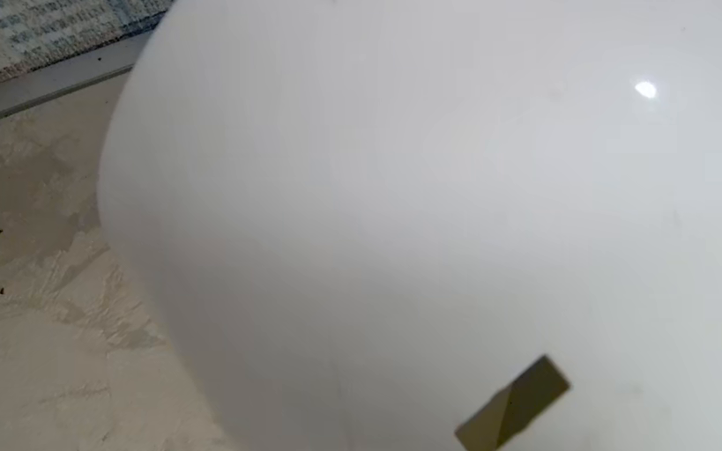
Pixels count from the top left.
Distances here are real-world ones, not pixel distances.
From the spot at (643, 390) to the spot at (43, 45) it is 440 millimeters.
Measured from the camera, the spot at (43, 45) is 427 millimeters away.
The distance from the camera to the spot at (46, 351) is 350 millimeters.
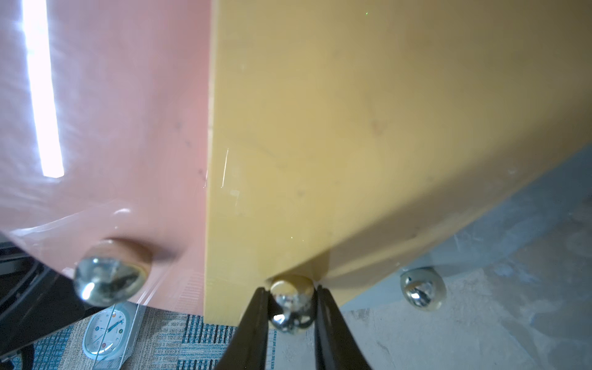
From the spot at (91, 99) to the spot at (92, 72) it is 6 millimeters.
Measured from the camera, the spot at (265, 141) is 46 millimeters away.
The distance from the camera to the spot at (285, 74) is 40 millimeters.
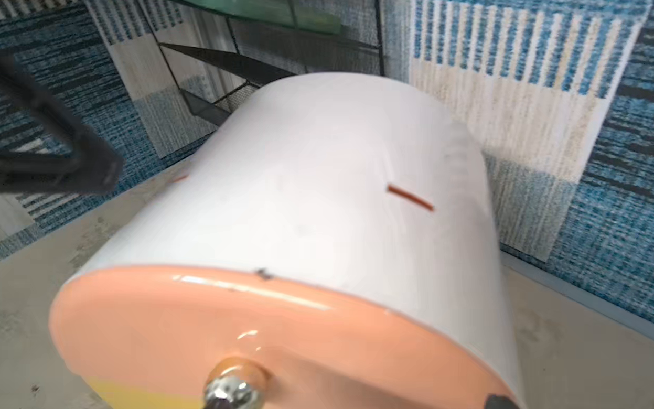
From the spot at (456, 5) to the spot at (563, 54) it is 114 millimeters.
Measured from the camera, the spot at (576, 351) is 324 millimeters away.
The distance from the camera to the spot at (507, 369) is 121 millimeters.
